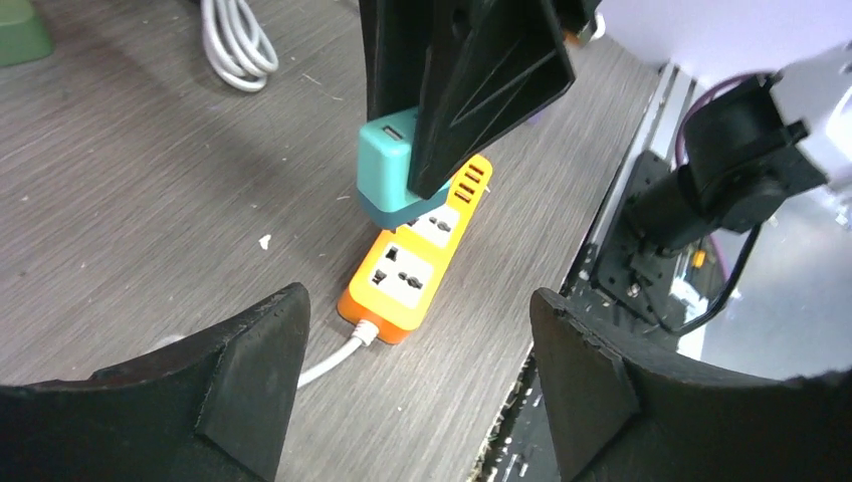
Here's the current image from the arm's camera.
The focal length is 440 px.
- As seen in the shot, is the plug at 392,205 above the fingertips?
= yes
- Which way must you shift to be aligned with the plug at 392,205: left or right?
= left
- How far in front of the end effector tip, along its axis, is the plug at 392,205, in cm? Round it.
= 5
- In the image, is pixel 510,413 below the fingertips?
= yes
